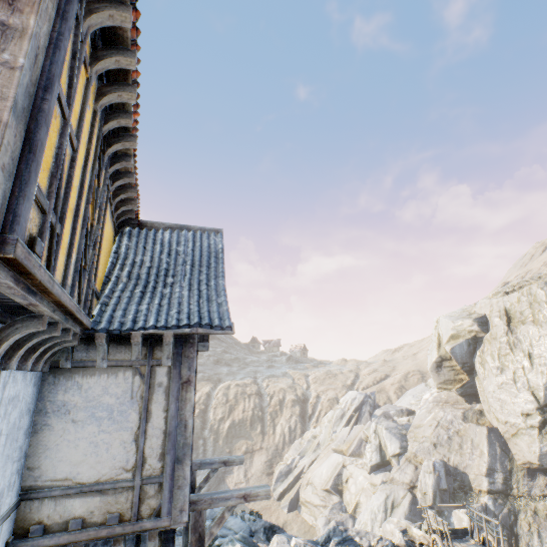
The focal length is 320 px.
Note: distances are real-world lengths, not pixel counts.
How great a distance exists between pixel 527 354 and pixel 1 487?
3203cm

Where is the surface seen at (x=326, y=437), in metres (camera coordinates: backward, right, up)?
(-41.83, 6.99, -21.53)

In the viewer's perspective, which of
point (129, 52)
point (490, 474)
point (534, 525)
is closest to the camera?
point (129, 52)

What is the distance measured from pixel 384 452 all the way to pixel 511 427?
12.2 m

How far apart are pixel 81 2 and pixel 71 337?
3.74 metres

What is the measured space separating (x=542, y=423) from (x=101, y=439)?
98.0 ft

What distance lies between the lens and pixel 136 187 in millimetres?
6583

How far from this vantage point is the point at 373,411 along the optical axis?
39.4 m

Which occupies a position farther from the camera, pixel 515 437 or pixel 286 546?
pixel 515 437

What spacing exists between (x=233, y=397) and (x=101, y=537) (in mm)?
56019

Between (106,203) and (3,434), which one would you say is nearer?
(3,434)

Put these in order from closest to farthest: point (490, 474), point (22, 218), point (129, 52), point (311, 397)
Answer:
point (22, 218)
point (129, 52)
point (490, 474)
point (311, 397)

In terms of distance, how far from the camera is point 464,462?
26924 mm

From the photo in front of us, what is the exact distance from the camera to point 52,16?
2.49 m

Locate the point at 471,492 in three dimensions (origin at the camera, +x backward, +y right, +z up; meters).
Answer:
(-24.69, 15.74, -17.37)

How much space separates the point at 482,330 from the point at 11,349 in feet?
120

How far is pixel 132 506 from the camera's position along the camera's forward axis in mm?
5049

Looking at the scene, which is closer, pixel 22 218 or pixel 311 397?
pixel 22 218

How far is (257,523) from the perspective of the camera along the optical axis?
44.2 ft

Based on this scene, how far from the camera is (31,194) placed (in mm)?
2216

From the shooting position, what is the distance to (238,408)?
54.4 metres

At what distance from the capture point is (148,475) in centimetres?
522

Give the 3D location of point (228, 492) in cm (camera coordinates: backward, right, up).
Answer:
(-603, -82, -408)
